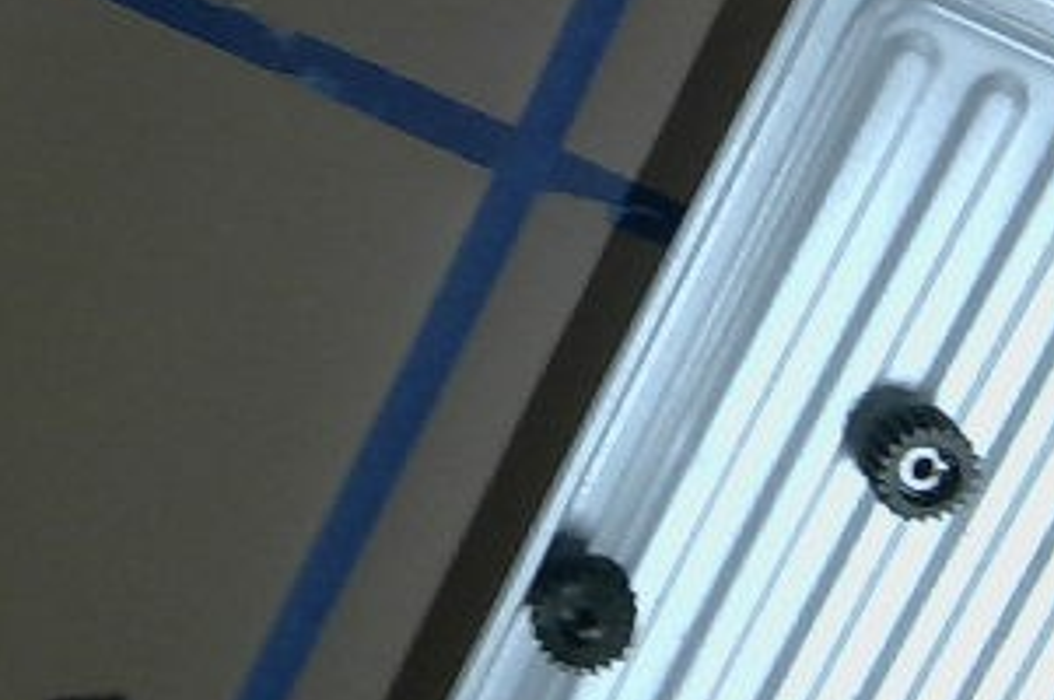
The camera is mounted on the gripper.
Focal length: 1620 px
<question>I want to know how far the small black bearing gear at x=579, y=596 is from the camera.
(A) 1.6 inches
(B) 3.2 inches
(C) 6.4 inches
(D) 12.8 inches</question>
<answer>D</answer>
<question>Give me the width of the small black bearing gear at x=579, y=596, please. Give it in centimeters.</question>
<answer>2.3 centimeters</answer>
